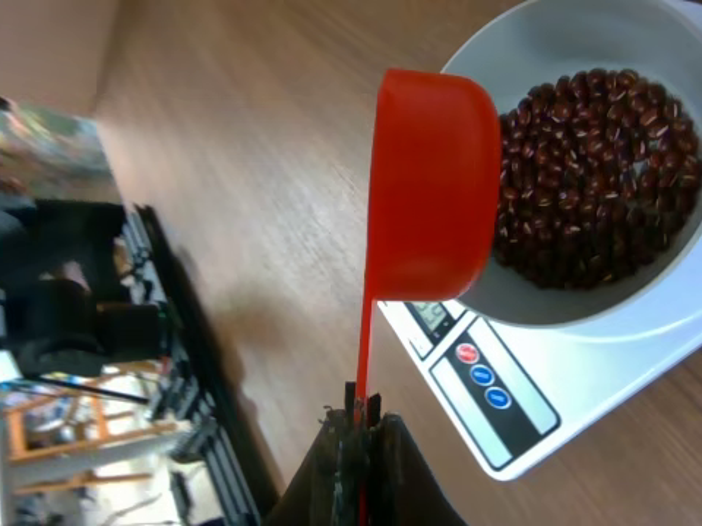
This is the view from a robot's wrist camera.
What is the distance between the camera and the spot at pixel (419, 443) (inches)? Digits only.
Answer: 12.1
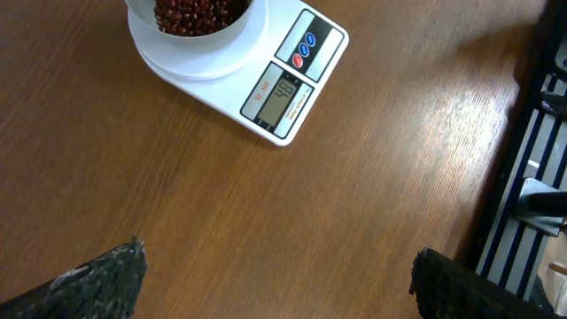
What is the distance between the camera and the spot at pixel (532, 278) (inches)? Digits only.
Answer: 11.6
